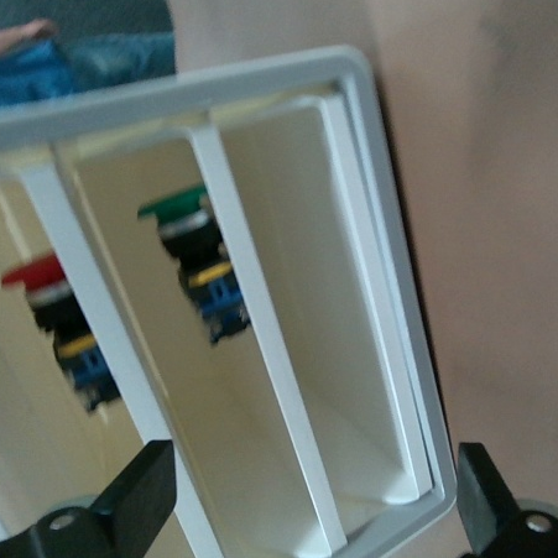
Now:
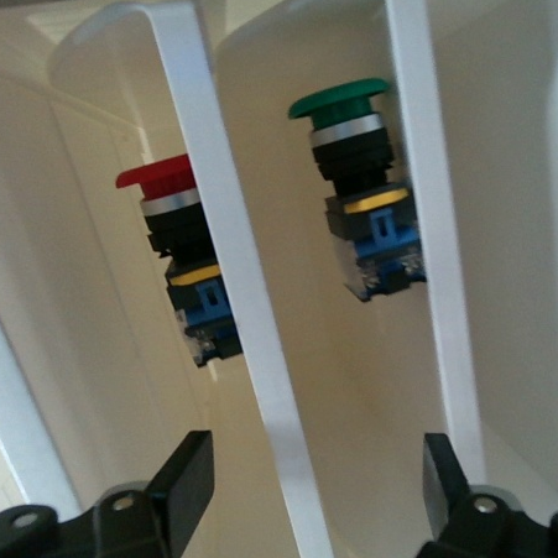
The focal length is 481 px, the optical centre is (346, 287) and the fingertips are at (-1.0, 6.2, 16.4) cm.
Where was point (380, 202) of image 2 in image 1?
[213, 273]
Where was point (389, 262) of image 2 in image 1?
[227, 312]
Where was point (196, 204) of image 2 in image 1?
[69, 293]
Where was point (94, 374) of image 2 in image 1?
out of view
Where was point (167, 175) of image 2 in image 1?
[43, 273]
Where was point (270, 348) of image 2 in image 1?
[143, 392]
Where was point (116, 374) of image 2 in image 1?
[16, 430]
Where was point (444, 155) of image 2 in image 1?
[250, 242]
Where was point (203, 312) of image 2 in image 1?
[87, 372]
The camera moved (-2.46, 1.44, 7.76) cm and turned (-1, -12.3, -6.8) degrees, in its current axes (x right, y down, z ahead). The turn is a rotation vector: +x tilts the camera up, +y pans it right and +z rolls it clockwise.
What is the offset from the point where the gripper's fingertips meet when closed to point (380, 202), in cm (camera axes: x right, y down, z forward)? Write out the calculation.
In image 1: (213, 273)
Lens distortion: small
Corrected for the turn = (213, 273) rotated by (1, 12.3, 6.8) degrees = (322, 256)
Disparity in x = 322 - 380 = -58 px
Pixels from centre = 322 - 346 = -24 px
Depth = (focal length × move right - pixels from centre × move ahead) / disparity = (481 × (-2.46) - (-24) × 7.76) / (-58) = (-1183.26 - (-186.24)) / (-58) = -997.02 / (-58) = 17.2 cm
Right of the camera = (x - centre x) × depth / focal length = (380 - 346) × 17.2 / 481 = 1.2 cm
Down from the camera = (y - centre y) × depth / focal length = (202 - 287) × 17.2 / 481 = -3.0 cm
From the fingertips = (right, down, depth) - fingertips = (1.2, -3.0, 17.2) - (-1.0, 6.2, 16.4) = (2.2, -9.2, 0.8) cm
Between the fingers? no
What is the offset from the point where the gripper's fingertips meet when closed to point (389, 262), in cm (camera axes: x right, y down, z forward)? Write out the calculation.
In image 1: (227, 312)
Lens distortion: small
Corrected for the turn = (227, 312) rotated by (1, 12.3, 6.8) degrees = (331, 295)
Disparity in x = 331 - 389 = -58 px
Pixels from centre = 331 - 346 = -15 px
Depth = (focal length × move right - pixels from centre × move ahead) / disparity = (481 × (-2.46) - (-15) × 7.76) / (-58) = (-1183.26 - (-116.4)) / (-58) = -1066.86 / (-58) = 18.4 cm
Right of the camera = (x - centre x) × depth / focal length = (389 - 346) × 18.4 / 481 = 1.6 cm
Down from the camera = (y - centre y) × depth / focal length = (262 - 287) × 18.4 / 481 = -1.0 cm
From the fingertips = (right, down, depth) - fingertips = (1.6, -1.0, 18.4) - (-1.0, 6.2, 16.4) = (2.6, -7.2, 2.0) cm
Between the fingers? no
